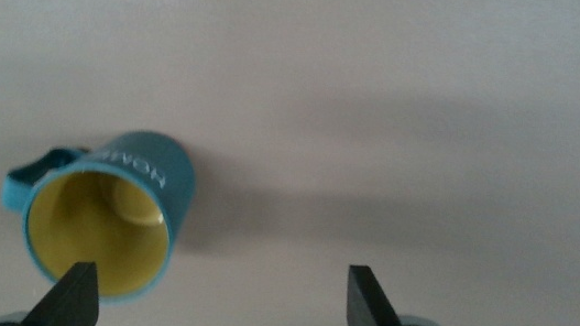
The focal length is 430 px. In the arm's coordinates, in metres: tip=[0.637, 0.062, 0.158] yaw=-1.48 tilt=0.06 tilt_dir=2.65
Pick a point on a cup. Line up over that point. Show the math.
Cup: pixel (109, 205)
Where the gripper would land: (245, 164)
Error right in the picture ≈ -0.105 m
Error up in the picture ≈ -0.032 m
Picture right, in the arm's axes = (cos(yaw), sin(yaw)) = (cos(-1.48), sin(-1.48)) = (0.091, -0.996)
Picture up, in the arm's axes = (-sin(yaw), cos(yaw)) = (0.996, 0.091)
Move = error right · picture right + error up · picture up = -0.105 · (0.091, -0.996) + (-0.032) · (0.996, 0.091) = (-0.041, 0.102) m
New position = tip + move = (0.637, 0.062) + (-0.041, 0.102) = (0.596, 0.164) m
Distance to move = √((-0.041)² + 0.102²) = 0.110 m
Lined up to begin with (within 0.02 m)? 0.110 ≥ 0.02, so no
